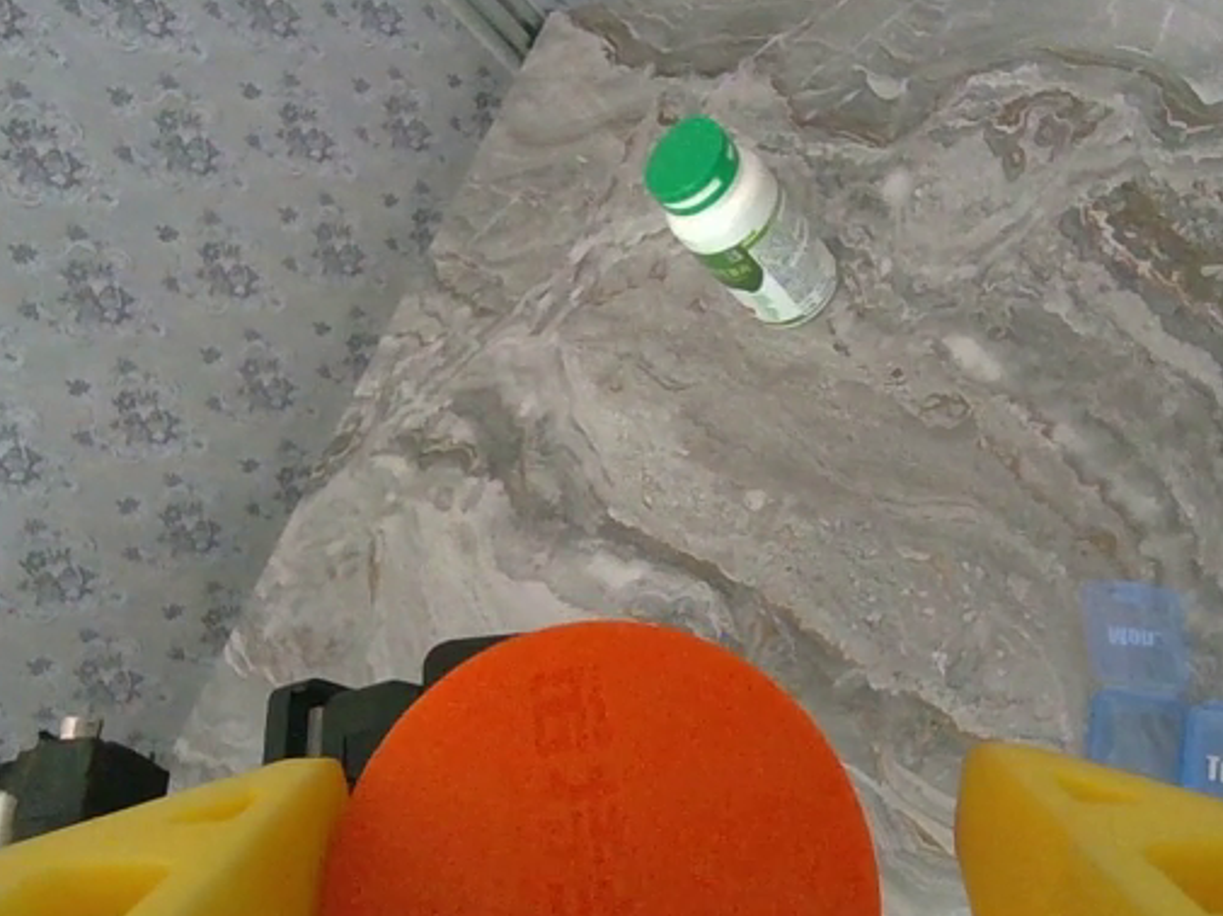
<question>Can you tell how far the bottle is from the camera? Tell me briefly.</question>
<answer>The bottle sits 40.2 cm from the camera.</answer>
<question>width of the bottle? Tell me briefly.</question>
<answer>Edge to edge, the bottle spans 4.6 cm.</answer>
